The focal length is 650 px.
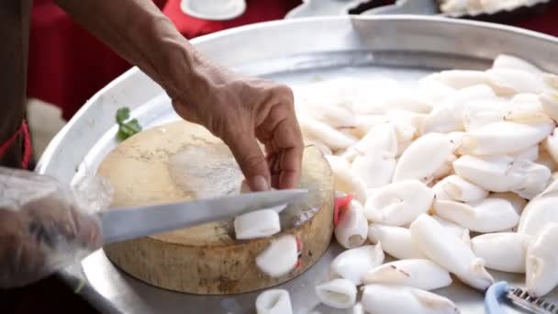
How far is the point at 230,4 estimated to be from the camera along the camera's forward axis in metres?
1.32

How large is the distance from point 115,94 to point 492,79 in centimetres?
59

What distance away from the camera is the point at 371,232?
2.69 feet

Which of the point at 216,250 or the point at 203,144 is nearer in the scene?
the point at 216,250

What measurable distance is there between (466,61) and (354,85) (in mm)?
249

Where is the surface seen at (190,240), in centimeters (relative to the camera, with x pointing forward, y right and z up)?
(74, -10, -9)

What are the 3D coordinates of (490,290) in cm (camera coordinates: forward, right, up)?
(74, 24, -15)

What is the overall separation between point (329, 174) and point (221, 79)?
19cm

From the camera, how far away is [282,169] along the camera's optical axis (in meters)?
0.80

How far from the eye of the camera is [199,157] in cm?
87

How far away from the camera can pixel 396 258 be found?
812mm

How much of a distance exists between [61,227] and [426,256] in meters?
0.45

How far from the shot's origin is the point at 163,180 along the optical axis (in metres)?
0.83

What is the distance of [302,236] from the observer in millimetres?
773

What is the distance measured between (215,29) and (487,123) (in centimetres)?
56

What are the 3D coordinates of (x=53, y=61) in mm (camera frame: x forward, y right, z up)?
(1358, -468, 199)

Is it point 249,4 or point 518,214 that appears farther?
point 249,4

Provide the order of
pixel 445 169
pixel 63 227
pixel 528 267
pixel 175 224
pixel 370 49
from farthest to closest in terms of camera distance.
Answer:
pixel 370 49 > pixel 445 169 > pixel 528 267 > pixel 175 224 > pixel 63 227

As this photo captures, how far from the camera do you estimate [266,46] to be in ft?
3.85

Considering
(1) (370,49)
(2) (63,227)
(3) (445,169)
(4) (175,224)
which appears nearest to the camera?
(2) (63,227)

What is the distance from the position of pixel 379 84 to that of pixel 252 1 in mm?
373

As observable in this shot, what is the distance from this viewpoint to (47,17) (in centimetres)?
133

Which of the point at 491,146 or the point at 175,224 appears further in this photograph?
the point at 491,146
